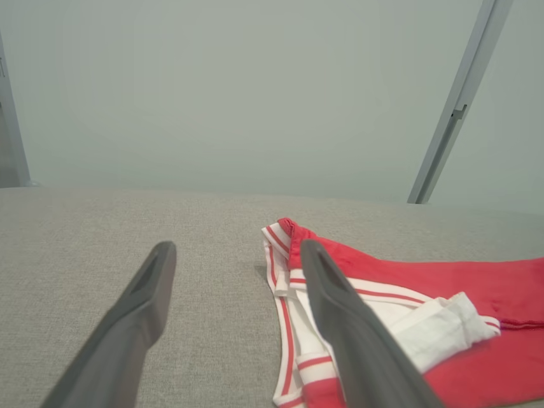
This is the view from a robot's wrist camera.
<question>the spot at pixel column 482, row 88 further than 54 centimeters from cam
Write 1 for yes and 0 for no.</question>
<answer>1</answer>
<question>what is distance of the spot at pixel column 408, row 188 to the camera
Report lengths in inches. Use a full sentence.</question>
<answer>The camera sees the spot at pixel column 408, row 188 at a depth of 33.7 inches.</answer>
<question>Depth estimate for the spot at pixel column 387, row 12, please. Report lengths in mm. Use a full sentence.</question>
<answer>The range from the camera to the spot at pixel column 387, row 12 is 667 millimeters.</answer>
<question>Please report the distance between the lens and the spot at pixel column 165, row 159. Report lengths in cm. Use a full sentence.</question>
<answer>Seen from the camera, the spot at pixel column 165, row 159 lies at a depth of 69.3 centimeters.</answer>
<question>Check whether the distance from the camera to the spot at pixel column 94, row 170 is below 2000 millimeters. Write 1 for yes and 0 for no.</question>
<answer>1</answer>
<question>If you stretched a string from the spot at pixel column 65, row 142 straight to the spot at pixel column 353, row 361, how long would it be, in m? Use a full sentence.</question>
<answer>A straight line from the spot at pixel column 65, row 142 to the spot at pixel column 353, row 361 would be 0.747 meters long.</answer>
